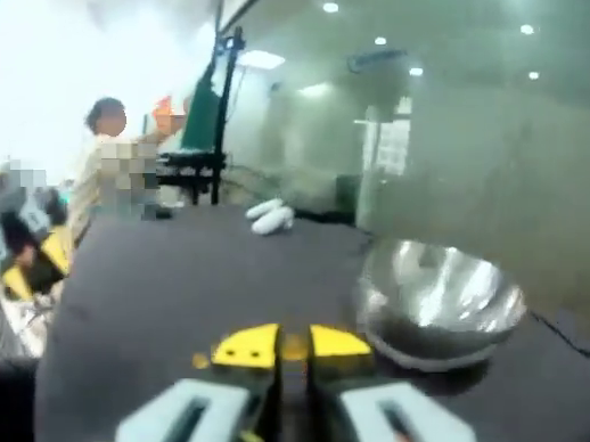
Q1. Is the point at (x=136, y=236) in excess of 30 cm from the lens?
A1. Yes

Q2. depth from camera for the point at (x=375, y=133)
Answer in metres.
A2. The point at (x=375, y=133) sits about 0.647 m away.

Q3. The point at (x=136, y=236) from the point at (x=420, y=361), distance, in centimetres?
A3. Estimated: 52.5 cm.

